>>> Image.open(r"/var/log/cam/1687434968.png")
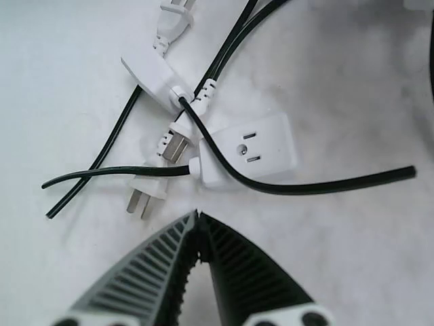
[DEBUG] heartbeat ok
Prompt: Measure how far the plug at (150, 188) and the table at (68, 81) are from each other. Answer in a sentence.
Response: The distance of the plug at (150, 188) from the table at (68, 81) is about 0.141 m.

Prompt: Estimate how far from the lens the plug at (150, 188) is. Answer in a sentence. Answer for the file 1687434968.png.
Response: The plug at (150, 188) lies at roughly 0.176 m from the camera.

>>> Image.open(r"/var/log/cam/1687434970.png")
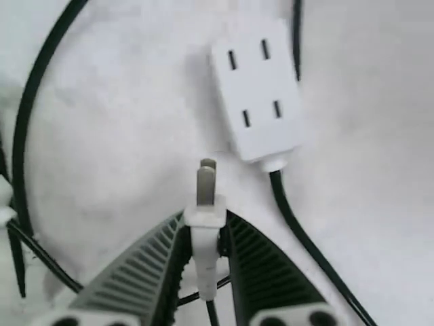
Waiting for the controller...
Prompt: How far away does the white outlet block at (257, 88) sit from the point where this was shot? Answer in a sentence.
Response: The white outlet block at (257, 88) lies at roughly 0.124 m from the camera.

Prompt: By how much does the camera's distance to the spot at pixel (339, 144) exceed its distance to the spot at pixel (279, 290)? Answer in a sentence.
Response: Along the optical axis, the spot at pixel (339, 144) is offset behind the spot at pixel (279, 290) by 0.061 m.

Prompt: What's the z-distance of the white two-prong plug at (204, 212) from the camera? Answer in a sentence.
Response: The depth of the white two-prong plug at (204, 212) is 0.118 m.

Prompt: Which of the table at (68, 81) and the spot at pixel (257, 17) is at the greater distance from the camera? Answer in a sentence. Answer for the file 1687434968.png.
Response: Comparing how far the table at (68, 81) and the spot at pixel (257, 17) are from the camera, the farther is the table at (68, 81).

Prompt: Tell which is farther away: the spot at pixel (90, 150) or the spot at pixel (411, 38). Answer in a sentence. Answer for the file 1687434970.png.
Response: Ranking the spot at pixel (90, 150) and the spot at pixel (411, 38) by depth, the farther comes out as the spot at pixel (90, 150).

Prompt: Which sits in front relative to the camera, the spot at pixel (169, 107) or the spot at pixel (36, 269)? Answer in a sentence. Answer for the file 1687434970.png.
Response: Of the spot at pixel (36, 269) and the spot at pixel (169, 107), the one nearer the lens is the spot at pixel (169, 107).

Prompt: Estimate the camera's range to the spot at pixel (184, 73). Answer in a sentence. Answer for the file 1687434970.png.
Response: Judging by eye, the spot at pixel (184, 73) is 0.145 m from the camera.

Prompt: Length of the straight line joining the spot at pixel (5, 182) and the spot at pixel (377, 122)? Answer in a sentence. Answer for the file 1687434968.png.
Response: Going straight from the spot at pixel (5, 182) to the spot at pixel (377, 122) covers 0.276 m.

